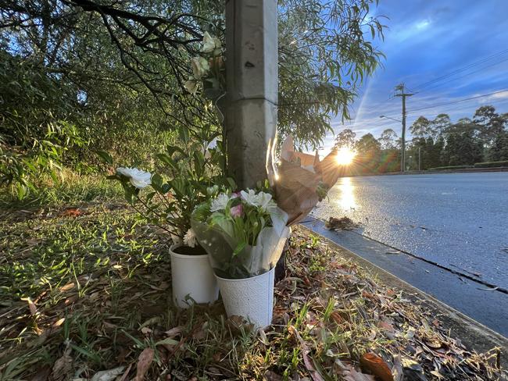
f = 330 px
Q: is the spot at pixel (x=231, y=137) behind the bouquet of flowers at (x=241, y=233) depth-wise
(yes/no)
A: yes
Q: If I drew a straight line from the bouquet of flowers at (x=241, y=233) to the white flower at (x=136, y=176), how long would it be?
A: ~37.1cm
Q: I need to know: is the white flower at (x=136, y=176) nearer the camera than the spot at pixel (x=243, y=86) is? (yes/no)
A: yes
Q: Depth of the spot at pixel (x=188, y=193) from the viewer?
A: Maybe 107.6cm.
Q: How far does the spot at pixel (x=188, y=193) sit from the spot at pixel (x=231, y=137)?
A: 27.6cm or so.
Q: Need depth of the spot at pixel (x=286, y=176) from the camera.
A: It's about 105.1cm away.
Q: In three-dimensional space, how far apart are the spot at pixel (x=243, y=86) and the spot at pixel (x=286, y=176)?
A: Roughly 36.6cm.
